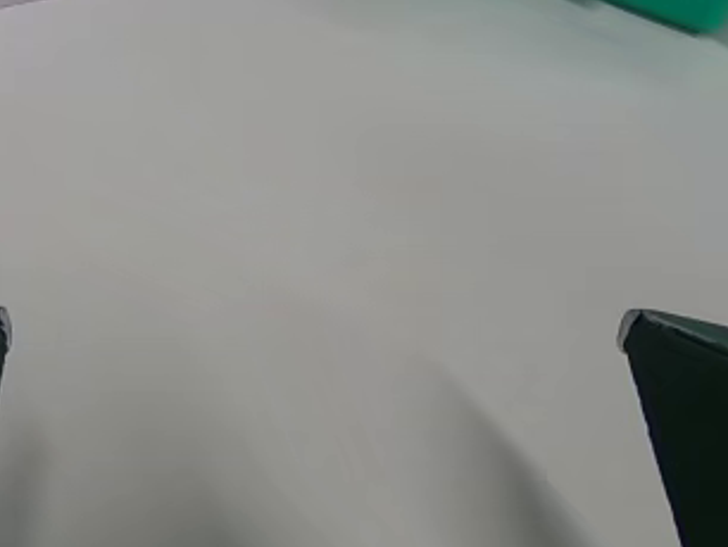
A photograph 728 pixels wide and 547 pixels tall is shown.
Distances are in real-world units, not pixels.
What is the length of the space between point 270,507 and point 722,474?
68mm

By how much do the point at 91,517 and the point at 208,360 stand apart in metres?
0.035

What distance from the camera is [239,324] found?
0.534 ft

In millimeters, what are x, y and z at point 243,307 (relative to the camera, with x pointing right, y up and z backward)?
(-22, -6, -166)

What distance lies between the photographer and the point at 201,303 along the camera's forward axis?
166 mm

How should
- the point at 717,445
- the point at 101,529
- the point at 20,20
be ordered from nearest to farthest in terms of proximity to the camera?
1. the point at 717,445
2. the point at 101,529
3. the point at 20,20

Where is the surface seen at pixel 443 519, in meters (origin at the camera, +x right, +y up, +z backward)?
(0.011, -0.036, -0.138)

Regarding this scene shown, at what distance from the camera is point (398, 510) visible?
13.8 cm

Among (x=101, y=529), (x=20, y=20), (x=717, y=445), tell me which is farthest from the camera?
(x=20, y=20)

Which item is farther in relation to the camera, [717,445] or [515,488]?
[515,488]

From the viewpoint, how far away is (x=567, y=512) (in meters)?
0.142

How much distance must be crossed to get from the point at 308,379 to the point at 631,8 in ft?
0.561

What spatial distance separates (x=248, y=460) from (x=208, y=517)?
12 millimetres

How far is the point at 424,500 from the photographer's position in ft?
0.459

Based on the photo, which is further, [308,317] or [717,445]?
[308,317]

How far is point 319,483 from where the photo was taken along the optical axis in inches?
5.50

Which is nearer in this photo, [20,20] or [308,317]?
[308,317]

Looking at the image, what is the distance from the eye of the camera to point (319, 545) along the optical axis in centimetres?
13.2

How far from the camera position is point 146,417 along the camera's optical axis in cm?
14.5

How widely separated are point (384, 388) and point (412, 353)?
1.0 centimetres

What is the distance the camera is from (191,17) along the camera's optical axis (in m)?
0.253

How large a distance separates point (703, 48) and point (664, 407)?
7.36 inches

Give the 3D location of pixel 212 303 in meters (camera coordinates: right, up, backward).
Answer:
(-0.027, -0.005, -0.166)
